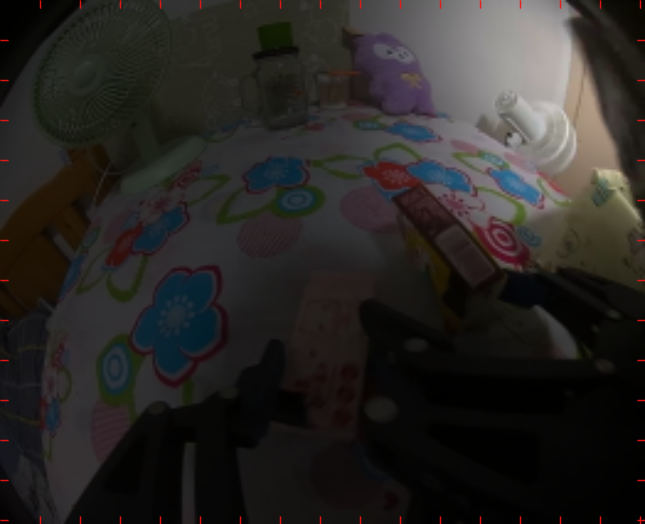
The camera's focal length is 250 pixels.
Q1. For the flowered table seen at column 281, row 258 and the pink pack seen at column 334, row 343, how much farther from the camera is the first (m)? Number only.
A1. 0.054

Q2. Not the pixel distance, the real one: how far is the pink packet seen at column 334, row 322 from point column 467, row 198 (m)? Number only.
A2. 0.182

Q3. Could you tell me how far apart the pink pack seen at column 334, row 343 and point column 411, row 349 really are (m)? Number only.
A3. 0.052

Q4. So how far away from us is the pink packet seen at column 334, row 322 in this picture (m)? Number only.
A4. 0.124

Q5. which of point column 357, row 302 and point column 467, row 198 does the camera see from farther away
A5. point column 467, row 198

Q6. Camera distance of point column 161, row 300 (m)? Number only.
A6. 0.157

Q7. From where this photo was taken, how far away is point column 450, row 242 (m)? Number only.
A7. 0.105

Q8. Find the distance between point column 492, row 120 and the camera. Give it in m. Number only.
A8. 0.563

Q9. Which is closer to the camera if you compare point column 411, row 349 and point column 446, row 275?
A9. point column 411, row 349

